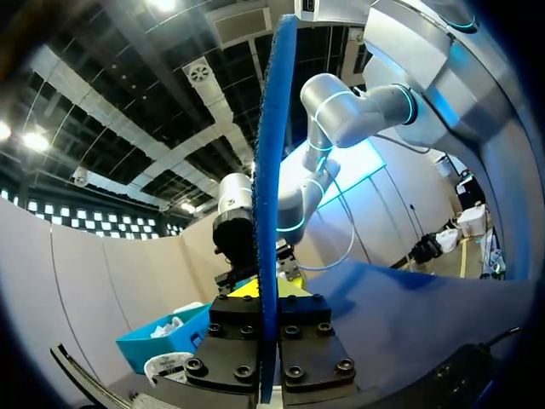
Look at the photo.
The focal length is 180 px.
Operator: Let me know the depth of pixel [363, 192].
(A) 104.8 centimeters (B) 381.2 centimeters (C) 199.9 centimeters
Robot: C
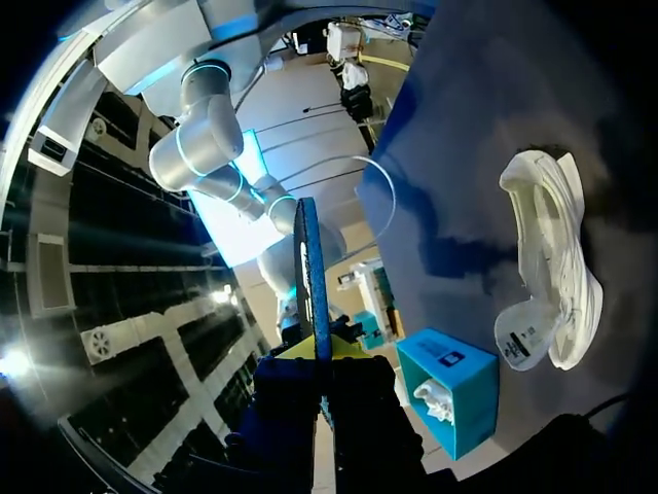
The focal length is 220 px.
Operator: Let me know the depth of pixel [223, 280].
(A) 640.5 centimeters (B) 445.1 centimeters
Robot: A
